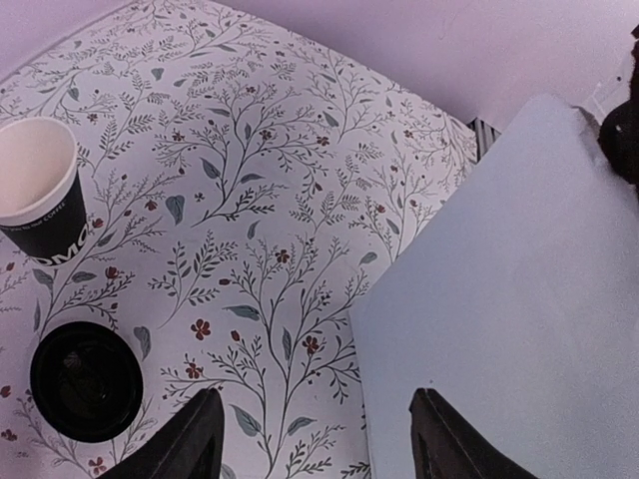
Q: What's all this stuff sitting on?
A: It's on a table or similar flat surface with a floral-print covering.
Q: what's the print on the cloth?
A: small reddish flowers and leafy vines
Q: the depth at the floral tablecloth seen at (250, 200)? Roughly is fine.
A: 34 centimeters
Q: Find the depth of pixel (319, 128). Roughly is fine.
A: 44 centimeters
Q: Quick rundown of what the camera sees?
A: A white cup with a black lower part is at the left edge, with a round black lid-like piece nearby. A large plain pale panel fills much of the right side, and something dark and fuzzy pokes in at the upper right. Two dark gripper fingers show at the bottom.
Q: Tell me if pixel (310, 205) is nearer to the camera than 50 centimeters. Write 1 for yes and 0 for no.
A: 1
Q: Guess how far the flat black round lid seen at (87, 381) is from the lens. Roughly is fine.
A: 20 centimeters
